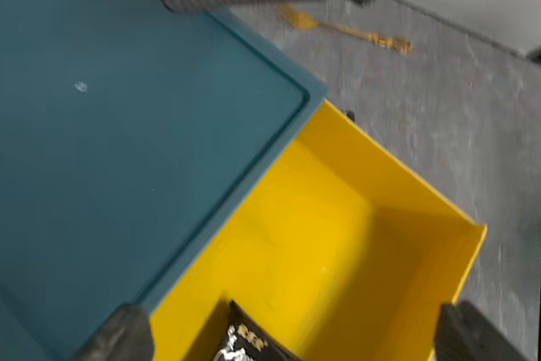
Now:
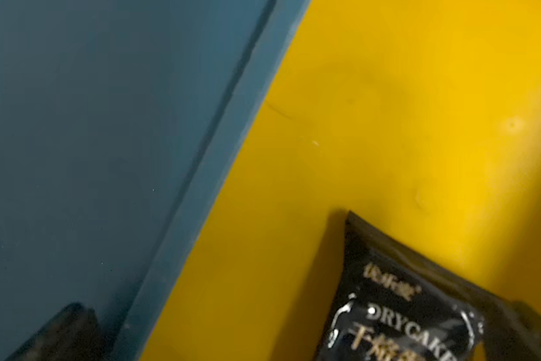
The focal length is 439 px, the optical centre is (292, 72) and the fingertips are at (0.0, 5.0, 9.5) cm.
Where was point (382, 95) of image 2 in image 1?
[259, 240]
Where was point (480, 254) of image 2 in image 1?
[297, 338]
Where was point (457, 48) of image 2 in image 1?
[299, 225]
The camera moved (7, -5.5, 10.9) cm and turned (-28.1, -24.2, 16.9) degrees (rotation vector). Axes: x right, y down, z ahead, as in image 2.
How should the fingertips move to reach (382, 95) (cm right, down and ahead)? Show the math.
Same point in image 1: (259, 240)
Lens distortion: small, but non-square pixels can throw off triangulation
Depth ≈ 14.8 cm
Right of the camera = (x - centre x) × depth / focal length = (382 - 292) × 14.8 / 439 = 3.0 cm
Down from the camera = (y - centre y) × depth / focal length = (95 - 72) × 14.8 / 439 = 0.8 cm
Offset = (right, down, depth) - fingertips = (3.0, 0.8, 14.8) - (0.0, 5.0, 9.5) = (3.0, -4.2, 5.3) cm
Between the fingers? no
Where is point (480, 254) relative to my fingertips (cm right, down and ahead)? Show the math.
Same point in image 1: (297, 338)
Lens distortion: small
With the camera's turn undone = (297, 338) rotated by (28.1, 24.2, -16.9) degrees = (527, 72)
Parallax in y = 72 - 254 = -182 px
Pixels from centre = 72 - 72 = 0 px
Depth = (focal length × move down - pixels from centre × move ahead) / parallax = (439 × (-5.5) - 0 × 10.9) / (-182) = (-2414.5 - 0) / (-182) = -2414.5 / (-182) = 13.3 cm
Right of the camera ≈ 5.7 cm
Down from the camera ≈ 5.1 cm
Offset = (right, down, depth) - fingertips = (5.7, 5.1, 13.3) - (0.0, 5.0, 9.5) = (5.7, 0.1, 3.8) cm
Between the fingers? no
